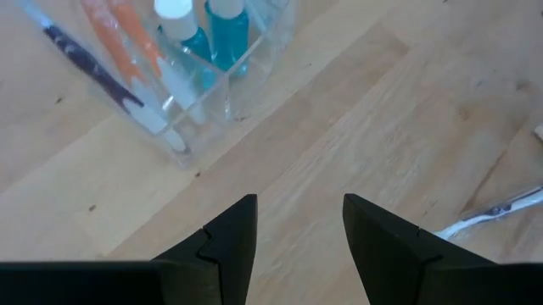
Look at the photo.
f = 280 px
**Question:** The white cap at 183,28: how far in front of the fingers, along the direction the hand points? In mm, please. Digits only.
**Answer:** 91

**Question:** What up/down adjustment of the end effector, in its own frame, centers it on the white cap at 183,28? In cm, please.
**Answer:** 7.2 up

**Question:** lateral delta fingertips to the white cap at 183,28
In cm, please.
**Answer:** 6.7 to the left

